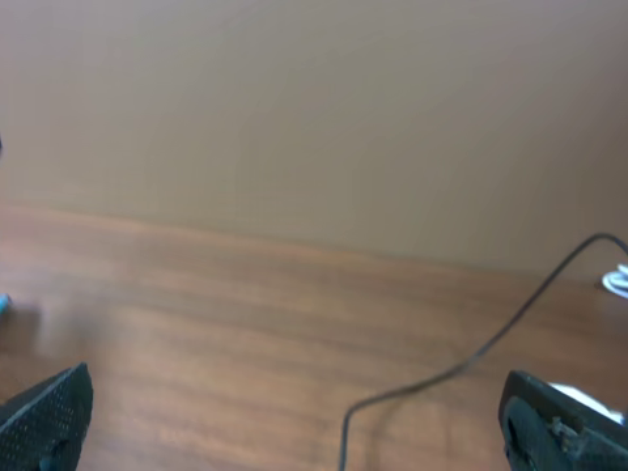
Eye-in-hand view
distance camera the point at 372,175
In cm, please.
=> About 58.9 centimeters.
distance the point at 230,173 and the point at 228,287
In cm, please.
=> About 19.2 centimeters.
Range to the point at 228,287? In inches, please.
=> About 20.0 inches.
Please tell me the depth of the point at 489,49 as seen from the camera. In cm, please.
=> About 50.7 centimeters.
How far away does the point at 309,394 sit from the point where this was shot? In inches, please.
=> About 14.1 inches.
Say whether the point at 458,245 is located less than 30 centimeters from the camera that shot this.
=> No.
